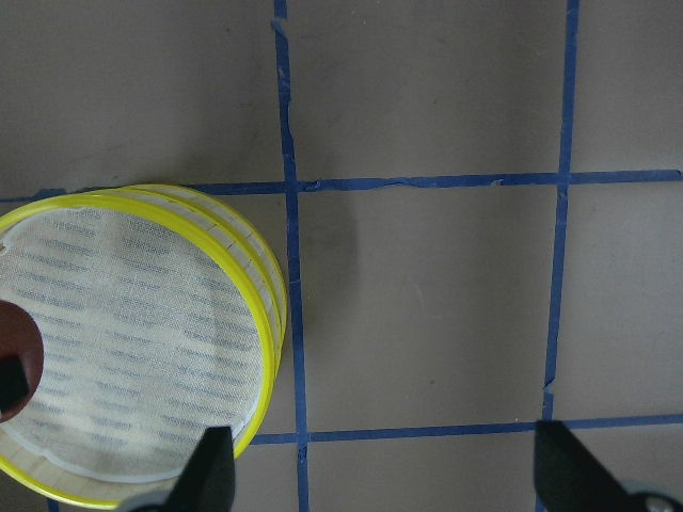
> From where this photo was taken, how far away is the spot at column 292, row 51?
40.1 cm or so.
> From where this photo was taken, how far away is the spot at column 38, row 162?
41.2 cm or so.
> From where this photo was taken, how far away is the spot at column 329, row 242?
43.5 cm or so.
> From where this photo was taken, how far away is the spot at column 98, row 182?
41.7 cm or so.
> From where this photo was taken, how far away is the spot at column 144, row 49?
39.6 cm or so.
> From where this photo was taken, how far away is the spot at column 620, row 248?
44.6 cm or so.
